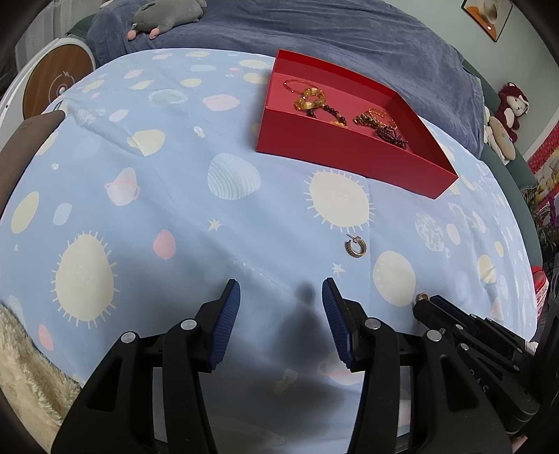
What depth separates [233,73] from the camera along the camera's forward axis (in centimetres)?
28.4

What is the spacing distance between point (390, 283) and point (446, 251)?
0.109 meters

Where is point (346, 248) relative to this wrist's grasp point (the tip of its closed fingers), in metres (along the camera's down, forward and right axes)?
(-0.018, 0.032, 0.052)

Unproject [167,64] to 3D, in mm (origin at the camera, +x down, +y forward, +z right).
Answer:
(-308, 278, -212)

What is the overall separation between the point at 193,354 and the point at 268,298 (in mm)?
70

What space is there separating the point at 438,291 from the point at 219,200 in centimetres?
21.9

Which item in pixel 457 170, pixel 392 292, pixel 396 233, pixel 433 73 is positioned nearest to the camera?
pixel 392 292

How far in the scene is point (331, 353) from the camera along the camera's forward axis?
11.9 cm

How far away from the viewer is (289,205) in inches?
6.70

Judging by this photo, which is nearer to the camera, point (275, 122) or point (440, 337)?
point (440, 337)

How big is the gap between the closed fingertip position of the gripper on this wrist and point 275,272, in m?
0.011

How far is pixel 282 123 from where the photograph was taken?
6.45 inches

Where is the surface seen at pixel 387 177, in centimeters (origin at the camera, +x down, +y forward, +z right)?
(-5.4, 20.9, 11.7)

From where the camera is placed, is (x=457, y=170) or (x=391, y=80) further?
(x=391, y=80)

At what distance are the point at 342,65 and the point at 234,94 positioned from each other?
2.402 feet

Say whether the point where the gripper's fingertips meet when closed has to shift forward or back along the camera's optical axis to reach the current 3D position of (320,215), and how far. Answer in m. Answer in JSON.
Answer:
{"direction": "forward", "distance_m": 0.042}

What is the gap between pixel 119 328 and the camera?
0.309 feet

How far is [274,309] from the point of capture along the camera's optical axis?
127 mm

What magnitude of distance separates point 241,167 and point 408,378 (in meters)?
0.227

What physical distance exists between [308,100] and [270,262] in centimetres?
25.3

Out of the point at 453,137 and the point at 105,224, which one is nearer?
the point at 105,224

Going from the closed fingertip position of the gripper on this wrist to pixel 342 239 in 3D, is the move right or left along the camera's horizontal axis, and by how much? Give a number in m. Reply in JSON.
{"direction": "right", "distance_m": 0.050}

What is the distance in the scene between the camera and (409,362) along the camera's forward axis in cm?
6.2

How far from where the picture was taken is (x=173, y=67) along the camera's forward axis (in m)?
0.271

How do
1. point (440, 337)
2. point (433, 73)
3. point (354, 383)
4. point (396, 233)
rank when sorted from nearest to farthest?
point (440, 337), point (354, 383), point (396, 233), point (433, 73)

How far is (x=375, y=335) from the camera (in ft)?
0.226

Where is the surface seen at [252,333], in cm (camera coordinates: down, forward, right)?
(6.3, 11.6, -1.7)
